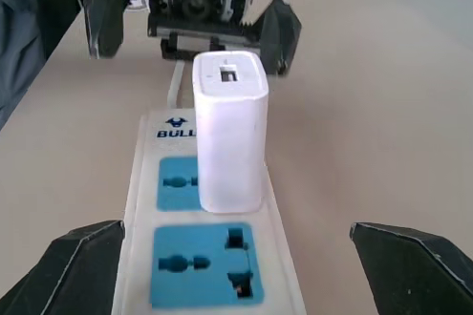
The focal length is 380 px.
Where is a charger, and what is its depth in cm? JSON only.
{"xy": [231, 130], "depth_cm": 12.6}
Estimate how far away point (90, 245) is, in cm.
7.7
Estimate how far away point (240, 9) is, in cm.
20.9
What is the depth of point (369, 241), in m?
0.10
